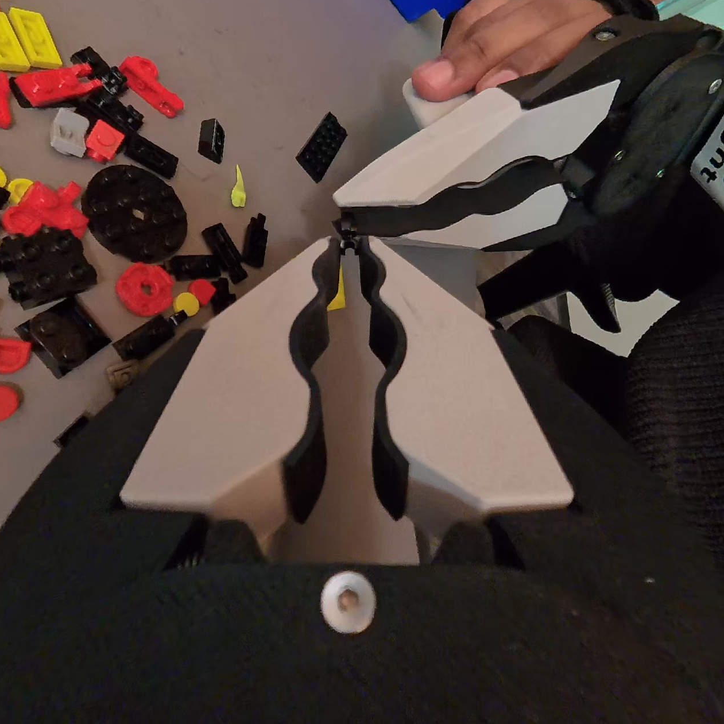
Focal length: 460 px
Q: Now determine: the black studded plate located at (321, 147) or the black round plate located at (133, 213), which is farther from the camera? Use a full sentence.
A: Comparing the black studded plate located at (321, 147) with the black round plate located at (133, 213), the object at greater depth is the black studded plate.
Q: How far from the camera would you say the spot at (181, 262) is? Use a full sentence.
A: In camera coordinates, the spot at (181, 262) has a depth of 146 millimeters.
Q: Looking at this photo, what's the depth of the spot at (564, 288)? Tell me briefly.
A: The spot at (564, 288) is at a depth of 466 millimeters.
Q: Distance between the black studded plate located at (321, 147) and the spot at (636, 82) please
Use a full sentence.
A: The actual distance between the black studded plate located at (321, 147) and the spot at (636, 82) is close to 137 millimeters.
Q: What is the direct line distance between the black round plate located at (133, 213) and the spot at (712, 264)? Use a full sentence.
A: Between the black round plate located at (133, 213) and the spot at (712, 264), the distance is 390 millimeters.
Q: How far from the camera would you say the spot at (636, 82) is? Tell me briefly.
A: The spot at (636, 82) is at a depth of 146 millimeters.
